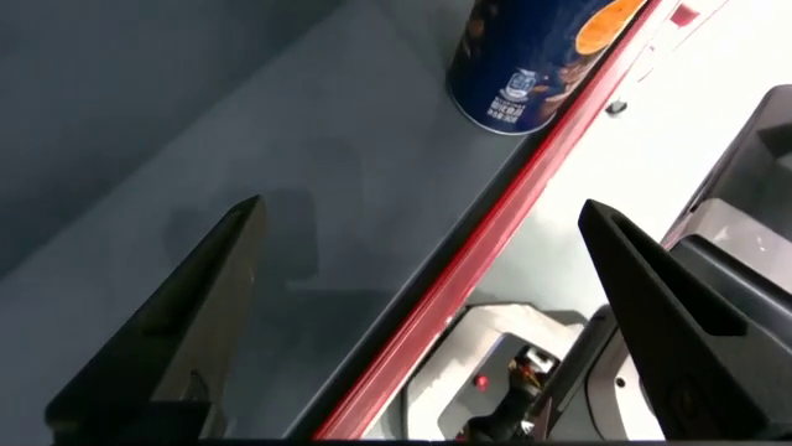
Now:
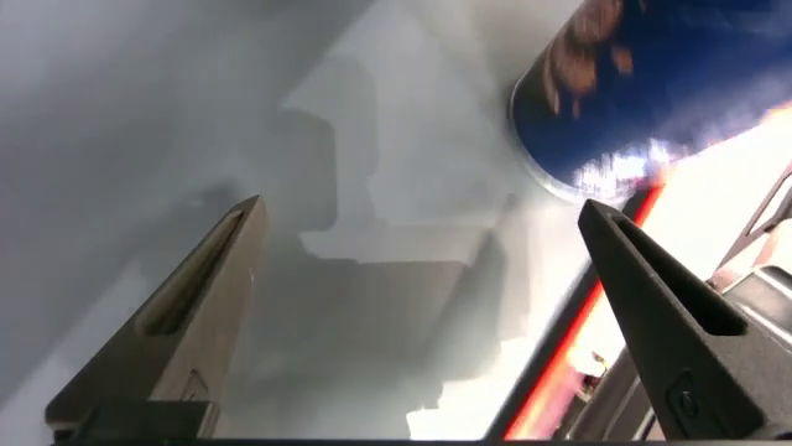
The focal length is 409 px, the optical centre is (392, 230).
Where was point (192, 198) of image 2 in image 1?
[230, 94]
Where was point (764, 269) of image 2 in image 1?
[690, 240]
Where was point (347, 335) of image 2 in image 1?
[334, 190]
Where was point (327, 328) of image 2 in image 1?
[320, 185]
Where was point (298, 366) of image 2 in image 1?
[298, 207]
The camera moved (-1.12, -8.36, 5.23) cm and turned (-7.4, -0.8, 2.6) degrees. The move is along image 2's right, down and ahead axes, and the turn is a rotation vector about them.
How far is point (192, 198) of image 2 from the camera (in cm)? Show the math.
Match in image 1: (230, 94)
Lens distortion: small
With the camera's turn undone = (230, 94) rotated by (7.4, 0.8, -2.6) degrees = (221, 41)
Shift in y = 41 − 198 = -157 px
Pixels from centre = 41 − 230 = -189 px
Depth = (focal length × move down − pixels from centre × move ahead) ÷ shift = (409 × (-8.36) − (-189) × 5.23) ÷ (-157) = (-3419.24 − (-988.47)) ÷ (-157) = -2430.77 ÷ (-157) = 15.5 cm
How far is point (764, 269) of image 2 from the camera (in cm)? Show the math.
Match in image 1: (690, 240)
Lens distortion: small
With the camera's turn undone = (690, 240) rotated by (7.4, 0.8, -2.6) degrees = (700, 173)
Shift in y = 173 − 269 = -96 px
Pixels from centre = 173 − 230 = -57 px
Depth = (focal length × move down − pixels from centre × move ahead) ÷ shift = (409 × (-8.36) − (-57) × 5.23) ÷ (-96) = (-3419.24 − (-298.11)) ÷ (-96) = -3121.13 ÷ (-96) = 32.5 cm
